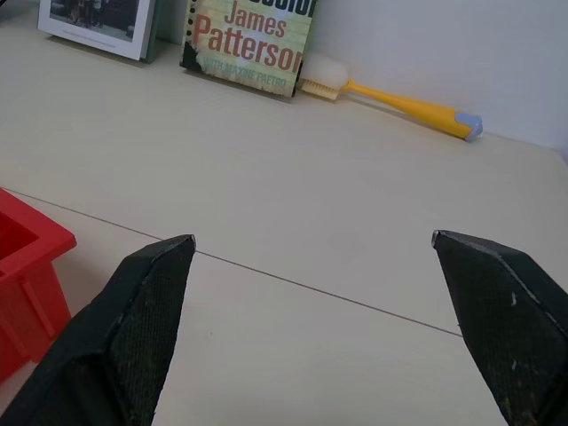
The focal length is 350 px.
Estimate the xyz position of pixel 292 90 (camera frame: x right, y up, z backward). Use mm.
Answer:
(18, 177, -504)

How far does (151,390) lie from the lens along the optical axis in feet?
0.232

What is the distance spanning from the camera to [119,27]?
488 millimetres

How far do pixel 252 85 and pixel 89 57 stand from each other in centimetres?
24.0

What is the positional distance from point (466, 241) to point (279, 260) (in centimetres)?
19.8

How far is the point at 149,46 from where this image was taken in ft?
1.657

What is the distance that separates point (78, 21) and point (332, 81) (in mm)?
378

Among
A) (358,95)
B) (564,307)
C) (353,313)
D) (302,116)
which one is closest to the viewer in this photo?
(564,307)

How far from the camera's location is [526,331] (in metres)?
0.065

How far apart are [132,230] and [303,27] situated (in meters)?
0.366

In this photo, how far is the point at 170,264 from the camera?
8.4 centimetres

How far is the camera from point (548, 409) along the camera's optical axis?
0.061 meters

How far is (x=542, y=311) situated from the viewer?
0.203ft

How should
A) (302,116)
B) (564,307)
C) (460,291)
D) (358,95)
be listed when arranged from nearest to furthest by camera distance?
(564,307)
(460,291)
(302,116)
(358,95)

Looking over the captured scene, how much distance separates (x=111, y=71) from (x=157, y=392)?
513mm

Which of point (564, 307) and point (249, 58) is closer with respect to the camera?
point (564, 307)

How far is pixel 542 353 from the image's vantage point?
6.1 cm

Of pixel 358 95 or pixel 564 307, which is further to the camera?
pixel 358 95

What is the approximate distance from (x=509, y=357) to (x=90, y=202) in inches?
11.59

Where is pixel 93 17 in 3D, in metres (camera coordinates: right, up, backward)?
(-0.264, 0.280, -0.490)

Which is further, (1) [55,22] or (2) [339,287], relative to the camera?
(1) [55,22]

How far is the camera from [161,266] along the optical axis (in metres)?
0.077

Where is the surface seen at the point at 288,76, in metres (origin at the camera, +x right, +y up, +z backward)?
(0.013, 0.195, -0.497)
